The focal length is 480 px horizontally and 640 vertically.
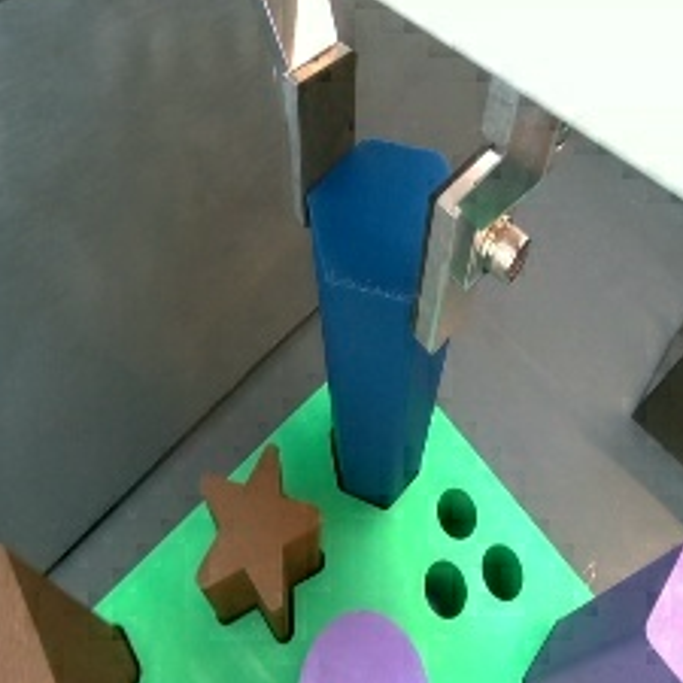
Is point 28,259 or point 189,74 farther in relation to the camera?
point 189,74

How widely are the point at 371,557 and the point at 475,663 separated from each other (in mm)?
63

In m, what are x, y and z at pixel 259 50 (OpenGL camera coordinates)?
(-0.056, 0.149, -0.326)

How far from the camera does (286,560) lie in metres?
0.211

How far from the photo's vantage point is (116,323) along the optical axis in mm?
286

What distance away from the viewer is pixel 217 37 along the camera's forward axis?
0.309 meters

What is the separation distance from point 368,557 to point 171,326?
165 millimetres

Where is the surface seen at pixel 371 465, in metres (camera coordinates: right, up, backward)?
(0.015, -0.045, -0.226)

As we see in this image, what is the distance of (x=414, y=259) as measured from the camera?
0.146m

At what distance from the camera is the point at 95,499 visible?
0.290m

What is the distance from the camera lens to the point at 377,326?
15.0 centimetres

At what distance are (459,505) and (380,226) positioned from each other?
171 millimetres

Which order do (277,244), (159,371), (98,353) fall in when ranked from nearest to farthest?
(98,353)
(159,371)
(277,244)

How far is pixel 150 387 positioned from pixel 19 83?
0.142 m

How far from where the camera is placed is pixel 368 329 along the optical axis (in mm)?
153

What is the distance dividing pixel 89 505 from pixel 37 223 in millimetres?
127

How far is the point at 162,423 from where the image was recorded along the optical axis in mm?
310

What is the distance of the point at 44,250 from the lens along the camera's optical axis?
261mm

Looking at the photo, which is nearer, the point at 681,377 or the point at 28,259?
the point at 28,259

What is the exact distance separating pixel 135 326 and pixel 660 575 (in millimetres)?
279

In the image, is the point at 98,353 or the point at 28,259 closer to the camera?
the point at 28,259

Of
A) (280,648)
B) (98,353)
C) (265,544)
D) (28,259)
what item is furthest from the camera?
(98,353)

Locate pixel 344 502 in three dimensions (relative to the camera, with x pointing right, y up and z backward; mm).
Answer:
(2, -67, -261)
